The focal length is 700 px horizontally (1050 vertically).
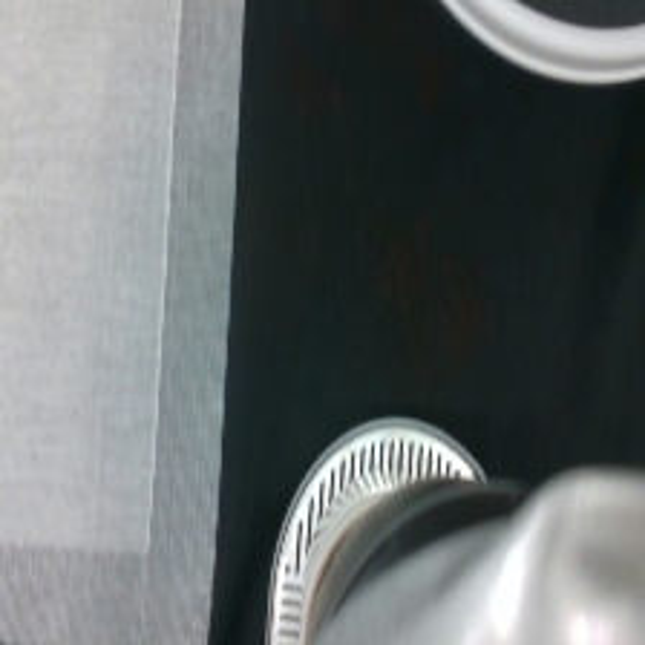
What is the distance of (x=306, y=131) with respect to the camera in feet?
1.51

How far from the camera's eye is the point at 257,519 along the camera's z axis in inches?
17.32

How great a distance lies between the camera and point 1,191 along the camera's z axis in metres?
0.46

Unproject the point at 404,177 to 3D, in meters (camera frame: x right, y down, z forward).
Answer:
(0.046, -0.063, 0.458)

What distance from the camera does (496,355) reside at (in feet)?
1.48

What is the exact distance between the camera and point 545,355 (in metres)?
0.45

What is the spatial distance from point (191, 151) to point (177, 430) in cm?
12.0

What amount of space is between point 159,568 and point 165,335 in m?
0.10

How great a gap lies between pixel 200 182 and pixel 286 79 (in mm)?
72

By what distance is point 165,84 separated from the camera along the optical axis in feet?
1.51

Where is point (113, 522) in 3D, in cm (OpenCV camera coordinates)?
(-13.6, 8.2, 44.1)

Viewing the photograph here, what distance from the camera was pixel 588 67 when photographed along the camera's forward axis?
45.3 cm

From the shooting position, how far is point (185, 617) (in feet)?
1.43

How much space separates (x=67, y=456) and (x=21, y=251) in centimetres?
9.2

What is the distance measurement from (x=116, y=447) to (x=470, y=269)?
236mm

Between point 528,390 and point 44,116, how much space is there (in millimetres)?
330

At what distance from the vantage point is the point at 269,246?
0.45 metres

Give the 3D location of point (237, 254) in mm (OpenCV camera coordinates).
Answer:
(-61, -29, 453)
